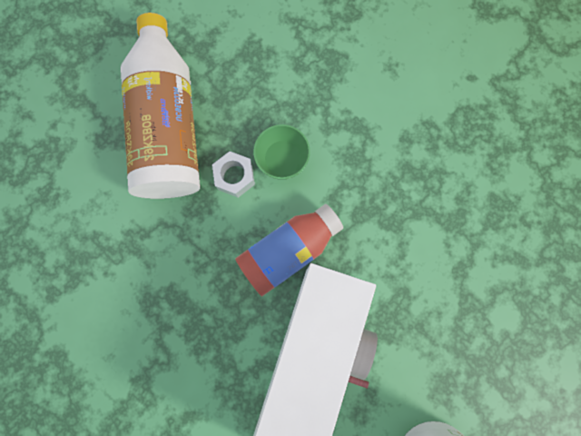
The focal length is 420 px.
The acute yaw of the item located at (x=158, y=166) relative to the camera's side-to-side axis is 83 degrees.
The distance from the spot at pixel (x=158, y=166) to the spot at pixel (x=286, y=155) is 0.134 metres.
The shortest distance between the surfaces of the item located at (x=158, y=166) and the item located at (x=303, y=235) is 0.078 metres.
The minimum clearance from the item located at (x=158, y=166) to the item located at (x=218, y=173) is 0.015 metres.
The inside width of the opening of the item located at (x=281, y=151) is 0.054 metres.
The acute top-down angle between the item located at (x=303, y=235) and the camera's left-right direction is 36 degrees.
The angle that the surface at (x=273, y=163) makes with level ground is 1 degree.
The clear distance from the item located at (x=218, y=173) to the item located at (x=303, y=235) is 0.054 metres.
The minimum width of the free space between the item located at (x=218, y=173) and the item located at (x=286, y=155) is 0.005 metres.
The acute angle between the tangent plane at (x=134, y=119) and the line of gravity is 64 degrees.
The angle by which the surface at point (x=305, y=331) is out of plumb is 90 degrees.
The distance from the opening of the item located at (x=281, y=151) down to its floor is 0.021 metres.
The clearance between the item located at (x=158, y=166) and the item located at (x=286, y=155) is 0.057 metres.
